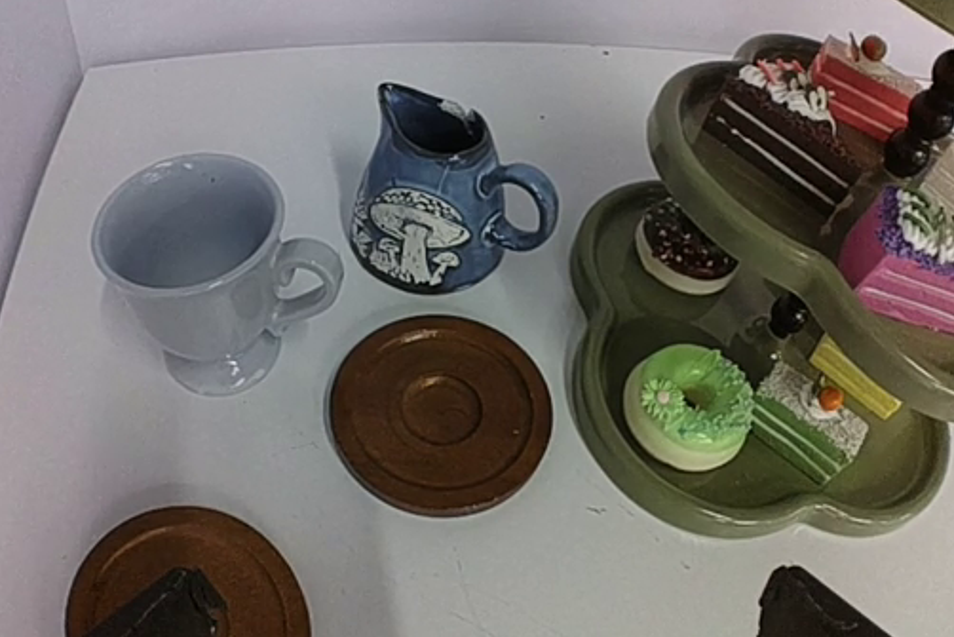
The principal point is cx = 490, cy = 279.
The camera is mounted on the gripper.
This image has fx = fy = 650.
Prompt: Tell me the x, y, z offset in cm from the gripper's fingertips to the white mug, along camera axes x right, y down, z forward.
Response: (-14.8, -7.3, 20.1)

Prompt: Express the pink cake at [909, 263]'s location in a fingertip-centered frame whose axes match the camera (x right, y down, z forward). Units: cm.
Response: (15.6, -5.9, 11.2)

